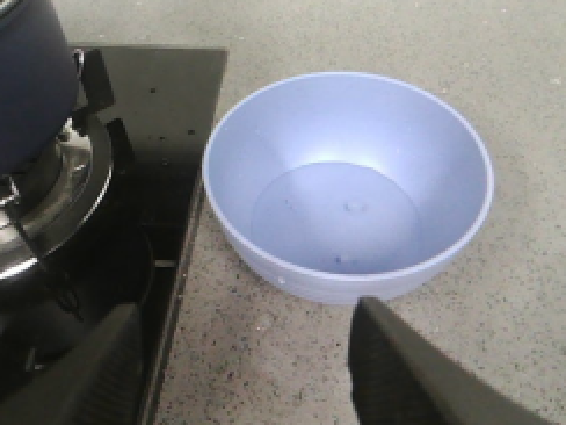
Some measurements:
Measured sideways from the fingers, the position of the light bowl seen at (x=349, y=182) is 6.9 cm to the right.
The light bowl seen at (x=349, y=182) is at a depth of 34.1 cm.
